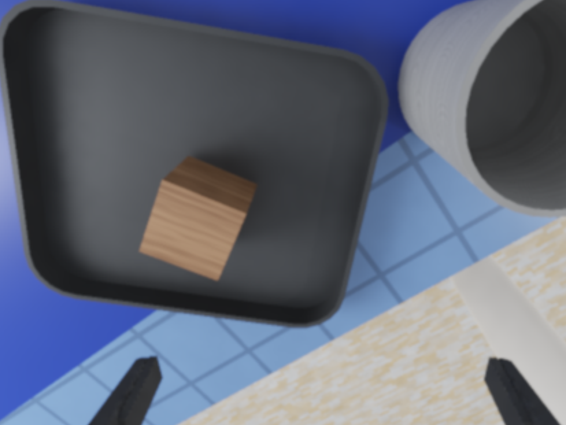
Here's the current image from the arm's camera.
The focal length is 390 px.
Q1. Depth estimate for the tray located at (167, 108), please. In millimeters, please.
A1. about 222 millimetres

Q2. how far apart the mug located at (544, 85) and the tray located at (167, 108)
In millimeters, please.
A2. about 207 millimetres

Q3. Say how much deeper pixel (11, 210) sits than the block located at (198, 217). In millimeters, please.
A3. about 59 millimetres

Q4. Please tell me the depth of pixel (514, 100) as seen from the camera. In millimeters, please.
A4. about 205 millimetres

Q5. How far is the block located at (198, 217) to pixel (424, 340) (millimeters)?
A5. about 1420 millimetres

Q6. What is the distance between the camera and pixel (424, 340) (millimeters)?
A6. about 1413 millimetres

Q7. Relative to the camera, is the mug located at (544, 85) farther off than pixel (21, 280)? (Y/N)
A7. N

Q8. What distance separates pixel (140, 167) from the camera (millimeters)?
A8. about 238 millimetres

